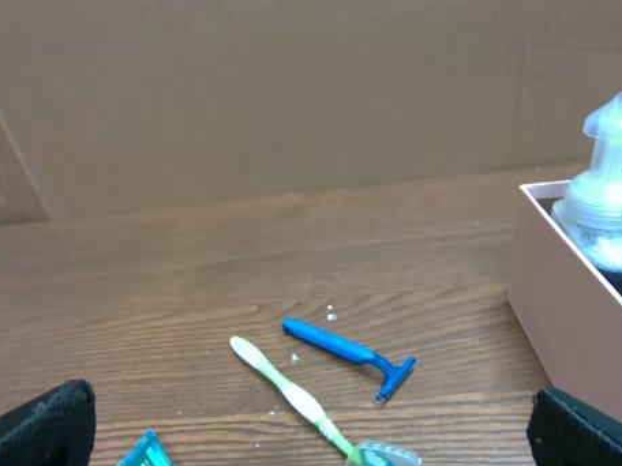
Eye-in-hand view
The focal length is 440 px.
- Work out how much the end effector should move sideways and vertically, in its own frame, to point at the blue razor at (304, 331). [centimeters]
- Move 1.0 cm left and 14.3 cm down.
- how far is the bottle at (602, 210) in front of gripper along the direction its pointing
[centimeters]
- 15.5 cm.
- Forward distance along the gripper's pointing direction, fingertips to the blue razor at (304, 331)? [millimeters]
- The blue razor at (304, 331): 215 mm.
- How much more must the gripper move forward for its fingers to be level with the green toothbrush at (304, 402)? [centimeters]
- 14.7 cm forward.
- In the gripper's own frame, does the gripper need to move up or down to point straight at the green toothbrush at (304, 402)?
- It's down in the gripper's frame.
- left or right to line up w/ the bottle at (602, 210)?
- Should be right.
